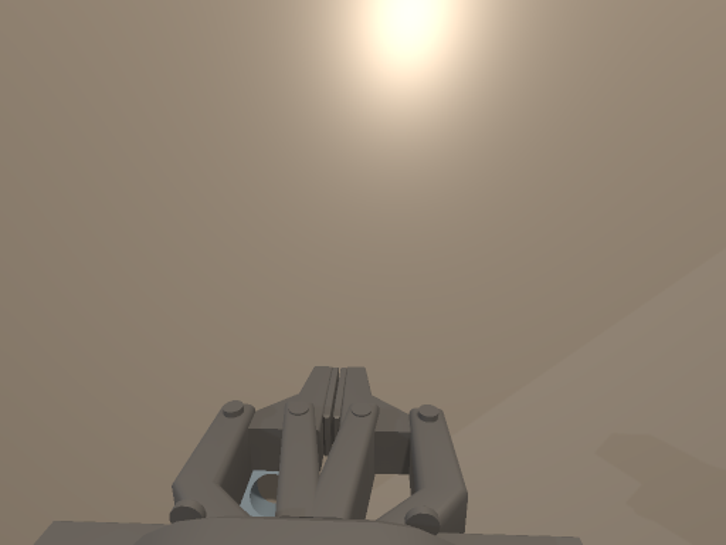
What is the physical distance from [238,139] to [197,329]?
93 mm

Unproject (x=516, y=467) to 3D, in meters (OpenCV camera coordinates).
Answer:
(0.069, 0.087, 0.185)

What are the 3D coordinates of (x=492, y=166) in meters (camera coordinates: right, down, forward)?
(0.064, -0.052, 0.204)

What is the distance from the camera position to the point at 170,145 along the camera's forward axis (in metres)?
0.20

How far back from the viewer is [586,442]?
0.19 meters

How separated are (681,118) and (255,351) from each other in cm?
24.0

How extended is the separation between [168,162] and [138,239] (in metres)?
0.04

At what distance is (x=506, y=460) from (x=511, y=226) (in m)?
0.11

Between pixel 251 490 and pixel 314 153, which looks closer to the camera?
pixel 251 490

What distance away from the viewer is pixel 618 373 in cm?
19.2

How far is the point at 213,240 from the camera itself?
0.20 metres

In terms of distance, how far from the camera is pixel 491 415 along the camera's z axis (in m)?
0.19

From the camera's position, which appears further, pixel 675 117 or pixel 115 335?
pixel 675 117

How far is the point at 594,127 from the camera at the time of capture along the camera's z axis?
0.21 meters

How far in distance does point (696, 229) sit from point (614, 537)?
0.15m

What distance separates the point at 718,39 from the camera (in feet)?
0.71

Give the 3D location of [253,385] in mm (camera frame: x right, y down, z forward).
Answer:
(-50, 51, 187)

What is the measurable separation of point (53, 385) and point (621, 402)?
0.26m

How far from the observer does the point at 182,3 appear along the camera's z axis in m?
0.21

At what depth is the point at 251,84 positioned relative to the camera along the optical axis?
206 mm

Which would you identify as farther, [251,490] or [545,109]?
[545,109]
